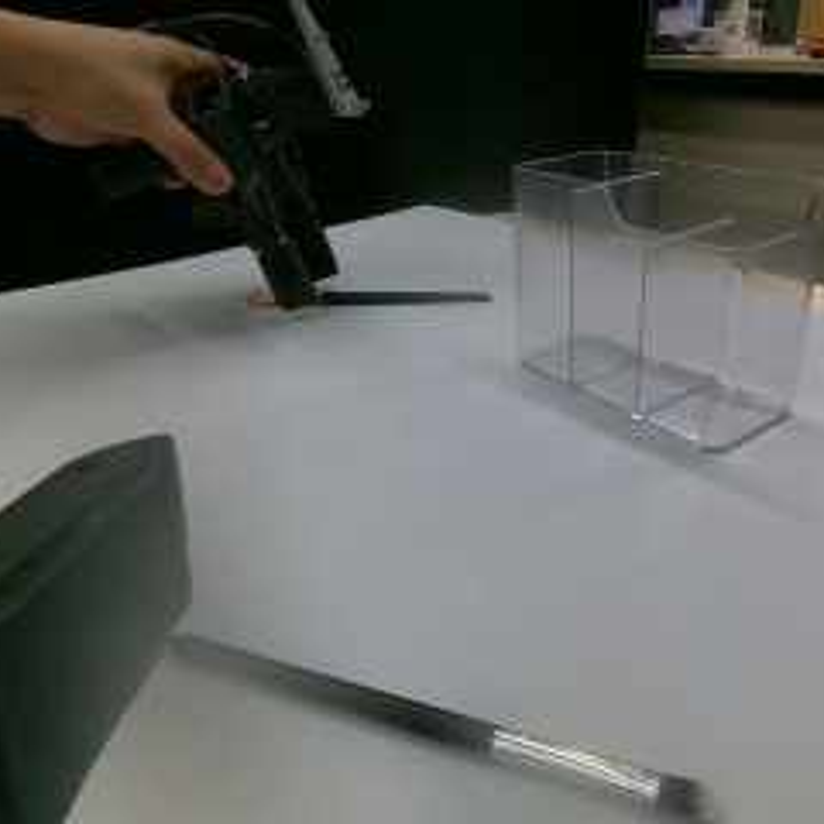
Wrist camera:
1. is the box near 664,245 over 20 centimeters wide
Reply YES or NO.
NO
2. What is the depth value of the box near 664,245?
roughly 11.3 inches
